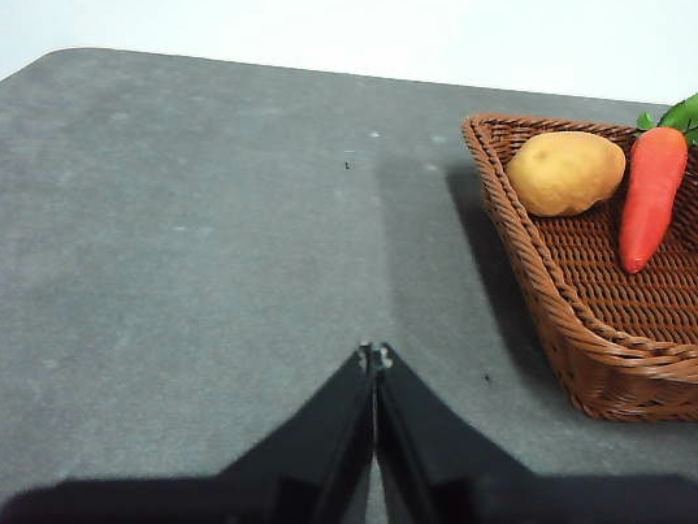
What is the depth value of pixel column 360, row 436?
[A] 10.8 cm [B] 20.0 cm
A
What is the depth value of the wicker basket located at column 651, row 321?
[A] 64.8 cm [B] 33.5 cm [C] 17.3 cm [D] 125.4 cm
B
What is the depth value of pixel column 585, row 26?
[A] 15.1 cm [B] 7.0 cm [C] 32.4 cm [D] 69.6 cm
D
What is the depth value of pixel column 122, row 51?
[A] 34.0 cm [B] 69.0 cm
B
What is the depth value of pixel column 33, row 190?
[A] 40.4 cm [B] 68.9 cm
A
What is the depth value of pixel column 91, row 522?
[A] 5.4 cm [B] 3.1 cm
A
